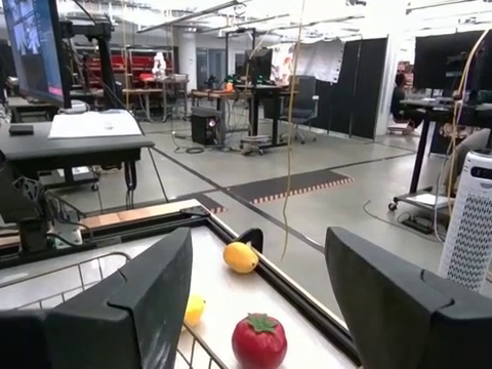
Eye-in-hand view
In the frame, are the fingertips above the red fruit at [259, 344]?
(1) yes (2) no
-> (1)
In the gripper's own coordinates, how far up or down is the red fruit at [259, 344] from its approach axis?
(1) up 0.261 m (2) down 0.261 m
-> (2)
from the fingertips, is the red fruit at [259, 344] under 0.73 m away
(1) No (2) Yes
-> (2)
